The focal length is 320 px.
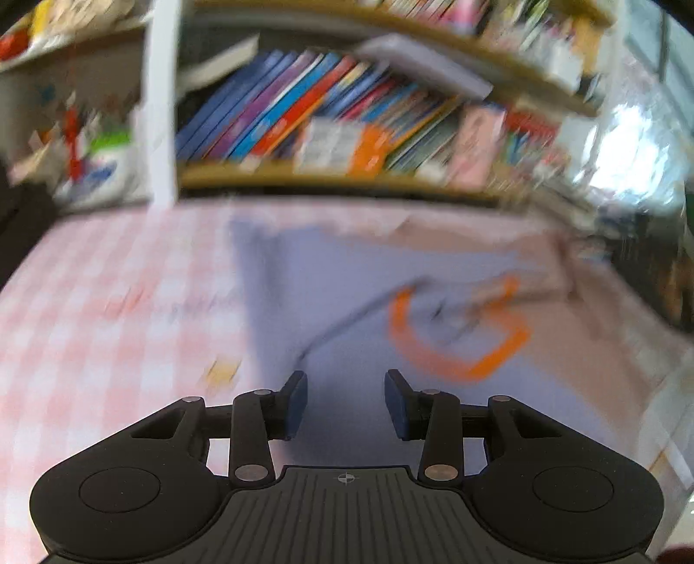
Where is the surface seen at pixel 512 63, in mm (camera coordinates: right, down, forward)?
(311, -446, 432)

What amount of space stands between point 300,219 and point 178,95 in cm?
28.1

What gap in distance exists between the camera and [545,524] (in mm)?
39

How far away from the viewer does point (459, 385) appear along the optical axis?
0.707 ft

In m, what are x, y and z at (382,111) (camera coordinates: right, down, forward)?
(0.062, -0.336, 0.509)

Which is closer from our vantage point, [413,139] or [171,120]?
[171,120]

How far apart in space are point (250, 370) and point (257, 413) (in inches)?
5.23

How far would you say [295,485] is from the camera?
0.184ft

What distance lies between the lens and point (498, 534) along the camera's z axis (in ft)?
0.13

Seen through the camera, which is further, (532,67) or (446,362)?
(532,67)

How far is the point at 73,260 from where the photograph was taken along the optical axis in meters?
0.28

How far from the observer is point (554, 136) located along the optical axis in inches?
25.21

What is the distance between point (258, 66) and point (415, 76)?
0.27m

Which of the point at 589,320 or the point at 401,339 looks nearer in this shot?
the point at 401,339

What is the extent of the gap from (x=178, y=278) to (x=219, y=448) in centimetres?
18.4

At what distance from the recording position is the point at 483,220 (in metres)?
0.55

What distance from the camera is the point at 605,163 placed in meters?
1.05

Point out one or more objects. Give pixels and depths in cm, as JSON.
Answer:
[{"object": "pink checked cloth", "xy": [109, 282], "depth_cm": 25.6}]
